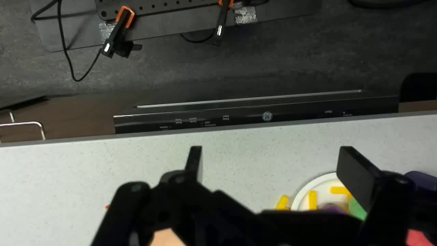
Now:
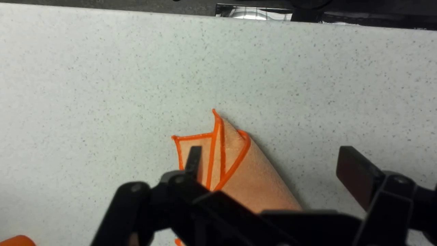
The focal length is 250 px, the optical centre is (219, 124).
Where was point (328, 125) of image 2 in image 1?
hidden
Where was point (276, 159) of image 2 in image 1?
hidden
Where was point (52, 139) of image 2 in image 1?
[22, 227]
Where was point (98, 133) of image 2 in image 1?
[56, 215]
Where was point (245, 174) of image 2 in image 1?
hidden
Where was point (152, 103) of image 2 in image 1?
[87, 190]
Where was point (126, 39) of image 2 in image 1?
[60, 159]
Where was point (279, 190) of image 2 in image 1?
hidden
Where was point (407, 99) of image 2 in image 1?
[219, 162]
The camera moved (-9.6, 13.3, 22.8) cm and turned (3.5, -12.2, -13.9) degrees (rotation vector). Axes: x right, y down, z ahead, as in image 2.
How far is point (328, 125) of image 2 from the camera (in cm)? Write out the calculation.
Match in image 1: hidden, so can't triangulate
Estimated depth ≈ 25.4 cm
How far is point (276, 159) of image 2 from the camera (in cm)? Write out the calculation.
Match in image 1: hidden, so can't triangulate
Estimated depth ≈ 27.4 cm
